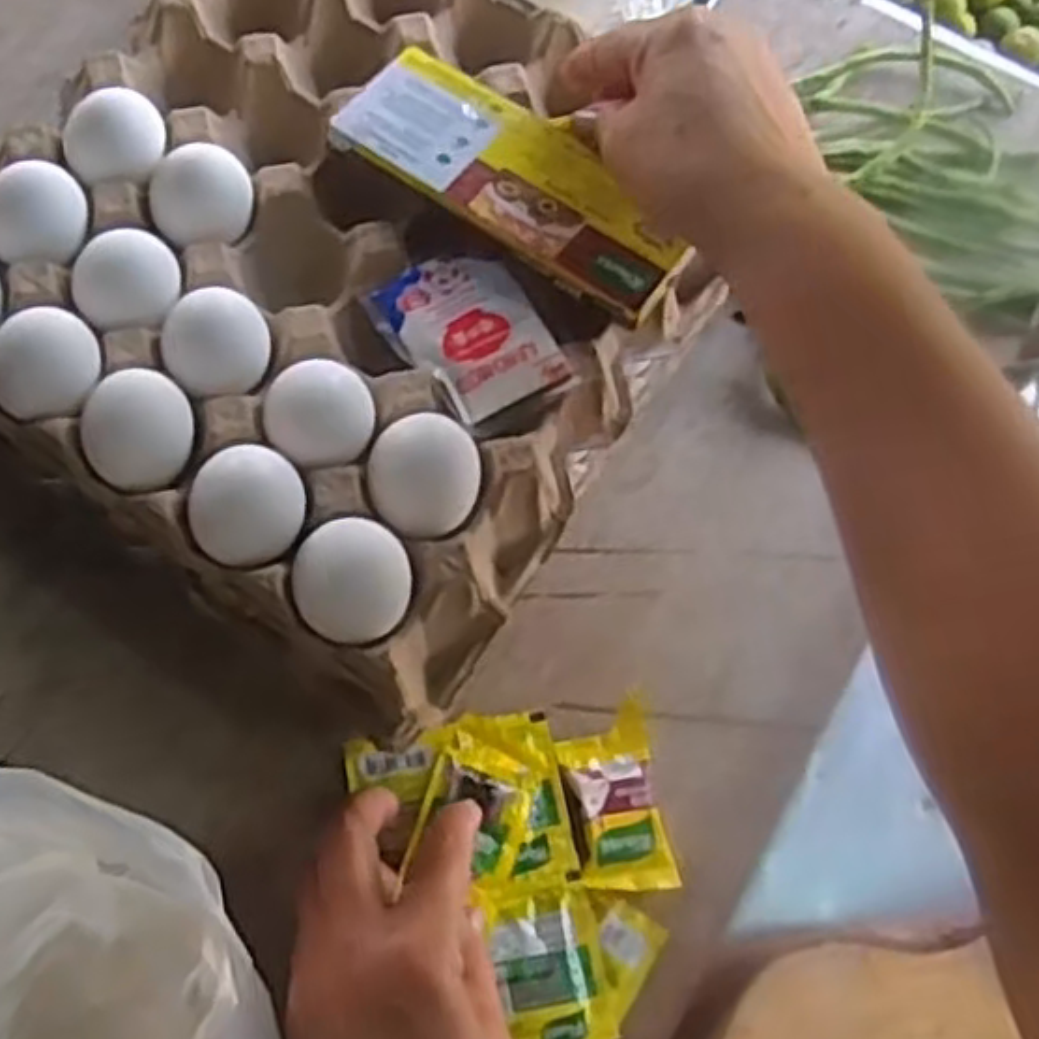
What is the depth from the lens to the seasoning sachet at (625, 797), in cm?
49.2
